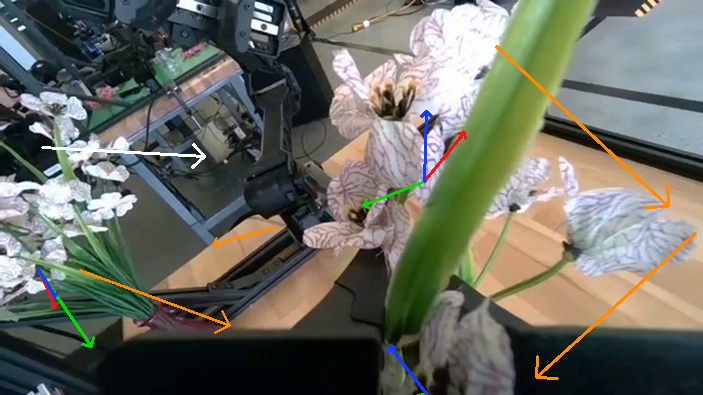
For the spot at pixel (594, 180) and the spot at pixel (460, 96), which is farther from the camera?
The spot at pixel (594, 180).

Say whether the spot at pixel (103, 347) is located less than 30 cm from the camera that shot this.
No.

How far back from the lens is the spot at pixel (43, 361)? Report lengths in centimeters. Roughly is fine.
42 cm.

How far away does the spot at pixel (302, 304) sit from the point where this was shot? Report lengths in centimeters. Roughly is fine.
49 cm.

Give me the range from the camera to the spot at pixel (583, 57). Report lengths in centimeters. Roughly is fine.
199 cm.

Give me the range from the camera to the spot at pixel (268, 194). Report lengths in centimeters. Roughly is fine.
46 cm.

